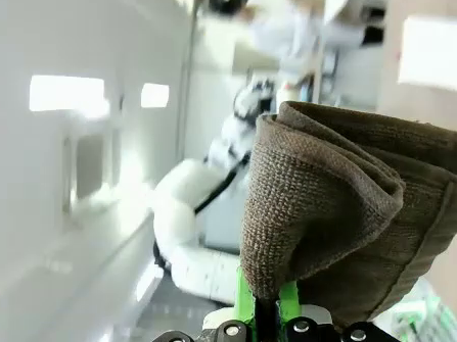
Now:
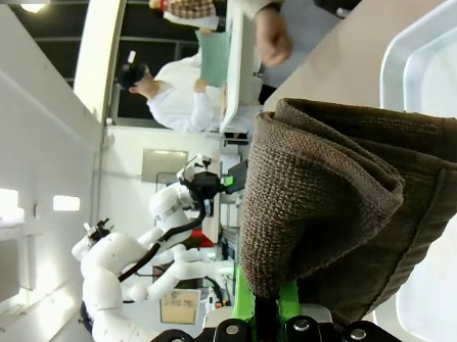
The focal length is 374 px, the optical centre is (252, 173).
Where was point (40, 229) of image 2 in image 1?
[126, 123]
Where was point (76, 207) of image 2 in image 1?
[163, 103]
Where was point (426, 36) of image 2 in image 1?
out of view
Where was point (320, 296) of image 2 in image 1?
on the gripper
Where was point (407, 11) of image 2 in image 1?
out of view
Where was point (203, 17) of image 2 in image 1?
out of view
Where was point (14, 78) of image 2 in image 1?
out of view
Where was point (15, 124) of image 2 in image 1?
[100, 19]
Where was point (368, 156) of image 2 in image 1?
on the gripper
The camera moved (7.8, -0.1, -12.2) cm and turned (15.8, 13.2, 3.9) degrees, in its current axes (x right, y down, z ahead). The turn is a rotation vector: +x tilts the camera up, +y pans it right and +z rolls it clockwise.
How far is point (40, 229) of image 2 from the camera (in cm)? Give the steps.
In image 1: (126, 123)
Lens distortion: too large to triangulate
Estimated depth ≈ 338.4 cm
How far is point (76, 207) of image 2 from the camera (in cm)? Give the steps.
In image 1: (163, 103)
Lens distortion: too large to triangulate
Estimated depth ≈ 459.3 cm
